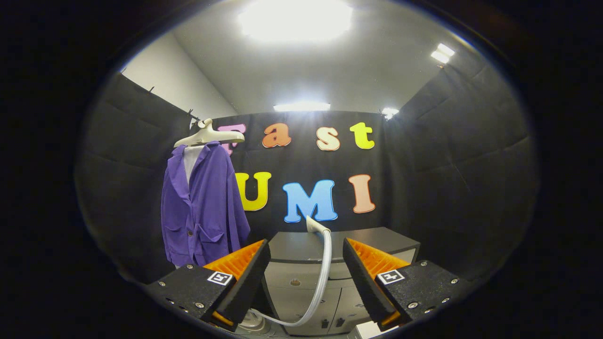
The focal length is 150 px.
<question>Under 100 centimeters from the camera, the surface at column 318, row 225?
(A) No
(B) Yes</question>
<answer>(B) Yes</answer>
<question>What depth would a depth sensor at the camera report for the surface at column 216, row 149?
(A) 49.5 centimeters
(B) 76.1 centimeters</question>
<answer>(A) 49.5 centimeters</answer>
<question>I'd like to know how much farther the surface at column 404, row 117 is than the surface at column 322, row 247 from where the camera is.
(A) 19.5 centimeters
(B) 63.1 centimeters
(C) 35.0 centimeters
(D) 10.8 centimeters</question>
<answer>(C) 35.0 centimeters</answer>
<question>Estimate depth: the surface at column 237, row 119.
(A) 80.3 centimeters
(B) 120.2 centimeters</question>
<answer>(B) 120.2 centimeters</answer>
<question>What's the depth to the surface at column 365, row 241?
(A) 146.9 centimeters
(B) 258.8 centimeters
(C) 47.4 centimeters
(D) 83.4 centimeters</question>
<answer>(C) 47.4 centimeters</answer>
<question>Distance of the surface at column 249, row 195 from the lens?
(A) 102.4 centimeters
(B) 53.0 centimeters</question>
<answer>(A) 102.4 centimeters</answer>
